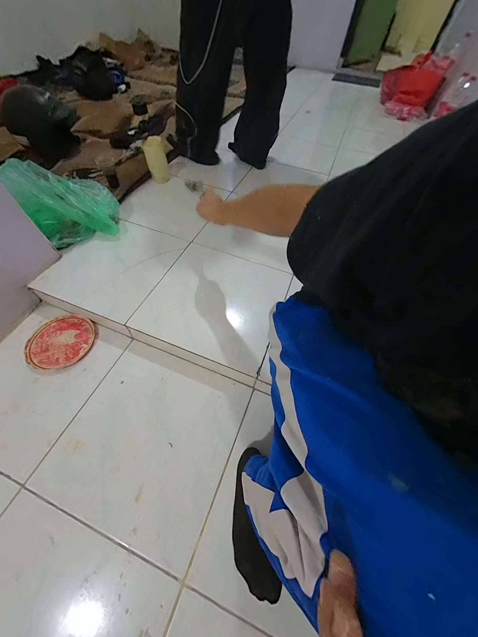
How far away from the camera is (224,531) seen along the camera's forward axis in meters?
0.465

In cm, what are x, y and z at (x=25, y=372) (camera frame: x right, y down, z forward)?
(-61.2, 15.5, 62.6)

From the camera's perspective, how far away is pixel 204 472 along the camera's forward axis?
52.8cm

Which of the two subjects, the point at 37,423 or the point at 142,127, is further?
the point at 142,127

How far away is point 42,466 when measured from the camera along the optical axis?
527 millimetres

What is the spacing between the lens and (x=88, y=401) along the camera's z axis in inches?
23.68

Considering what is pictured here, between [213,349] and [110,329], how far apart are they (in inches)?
14.30

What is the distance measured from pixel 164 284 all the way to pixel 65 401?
16.86 inches

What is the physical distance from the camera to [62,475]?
1.695 ft

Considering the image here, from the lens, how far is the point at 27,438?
55.4cm

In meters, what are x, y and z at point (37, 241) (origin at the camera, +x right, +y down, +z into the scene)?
(-0.636, -0.243, 0.689)

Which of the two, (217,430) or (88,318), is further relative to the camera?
(88,318)

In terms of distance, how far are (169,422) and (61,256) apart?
68.8cm

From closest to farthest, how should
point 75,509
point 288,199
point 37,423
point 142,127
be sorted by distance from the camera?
point 288,199 → point 75,509 → point 37,423 → point 142,127

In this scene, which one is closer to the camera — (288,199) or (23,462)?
(288,199)

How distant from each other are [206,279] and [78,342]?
44.4 cm

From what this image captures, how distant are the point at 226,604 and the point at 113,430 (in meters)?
0.422

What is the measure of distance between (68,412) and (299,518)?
66.4 cm

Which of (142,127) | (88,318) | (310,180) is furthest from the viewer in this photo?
(142,127)

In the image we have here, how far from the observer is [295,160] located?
1652 mm

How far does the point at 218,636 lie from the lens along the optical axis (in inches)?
15.77

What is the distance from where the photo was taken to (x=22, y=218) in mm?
634

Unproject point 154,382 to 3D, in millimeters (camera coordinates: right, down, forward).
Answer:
(-243, 185, 632)
